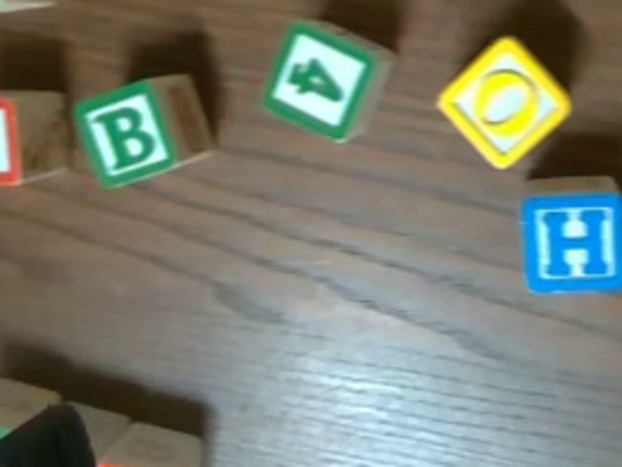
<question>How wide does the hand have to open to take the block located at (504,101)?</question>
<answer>1.2 in</answer>
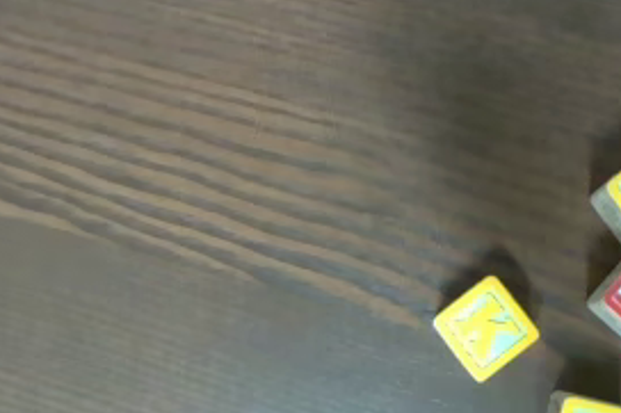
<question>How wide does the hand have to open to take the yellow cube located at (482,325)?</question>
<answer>1.2 in</answer>
